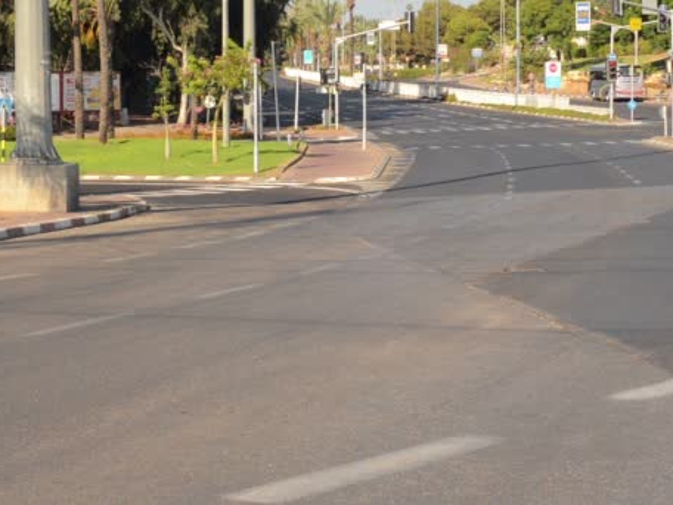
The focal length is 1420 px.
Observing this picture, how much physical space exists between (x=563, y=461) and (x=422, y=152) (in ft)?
162

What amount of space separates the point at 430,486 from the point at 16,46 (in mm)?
22731

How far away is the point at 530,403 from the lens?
28.0 ft

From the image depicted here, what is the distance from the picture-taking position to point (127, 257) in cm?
1898

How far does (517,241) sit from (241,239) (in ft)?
14.1

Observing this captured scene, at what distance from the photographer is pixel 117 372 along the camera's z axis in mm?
9859

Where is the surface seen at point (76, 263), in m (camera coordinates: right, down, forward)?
(-3.33, 0.14, 18.21)

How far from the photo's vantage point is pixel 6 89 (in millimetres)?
69215

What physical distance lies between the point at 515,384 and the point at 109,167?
39118mm

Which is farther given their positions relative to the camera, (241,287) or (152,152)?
(152,152)

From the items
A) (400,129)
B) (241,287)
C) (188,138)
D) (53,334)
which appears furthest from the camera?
(400,129)

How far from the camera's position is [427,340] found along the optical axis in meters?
11.2

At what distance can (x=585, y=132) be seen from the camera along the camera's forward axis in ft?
237

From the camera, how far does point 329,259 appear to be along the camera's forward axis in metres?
18.3

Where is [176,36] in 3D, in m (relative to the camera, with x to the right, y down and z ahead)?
(-8.24, -11.13, 73.22)

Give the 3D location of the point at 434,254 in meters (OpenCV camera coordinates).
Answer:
(1.29, 0.03, 18.65)

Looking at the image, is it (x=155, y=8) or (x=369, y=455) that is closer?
(x=369, y=455)

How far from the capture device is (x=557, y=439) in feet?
24.8

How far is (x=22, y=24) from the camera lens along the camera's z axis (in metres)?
27.3

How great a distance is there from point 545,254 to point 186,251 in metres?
5.02

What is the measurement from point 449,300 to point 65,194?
1526 centimetres

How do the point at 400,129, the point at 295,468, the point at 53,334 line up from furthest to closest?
the point at 400,129 → the point at 53,334 → the point at 295,468

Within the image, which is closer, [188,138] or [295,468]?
[295,468]
